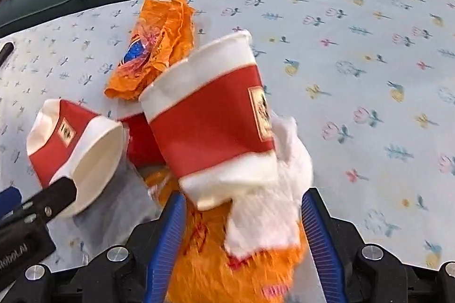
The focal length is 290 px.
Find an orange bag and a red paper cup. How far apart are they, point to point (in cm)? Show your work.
Orange bag: pixel (161, 40), depth ≈ 29.5 cm
Red paper cup: pixel (206, 110), depth ≈ 16.0 cm
Offset across the image ≈ 10.7 cm
Depth offset = 29.5 - 16.0 = 13.5 cm
Total distance = √(offset across the image² + depth offset²) = √(10.7² + 13.5²) = 17.2 cm
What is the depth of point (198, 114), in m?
0.163
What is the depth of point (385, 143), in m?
0.204
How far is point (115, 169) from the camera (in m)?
0.220
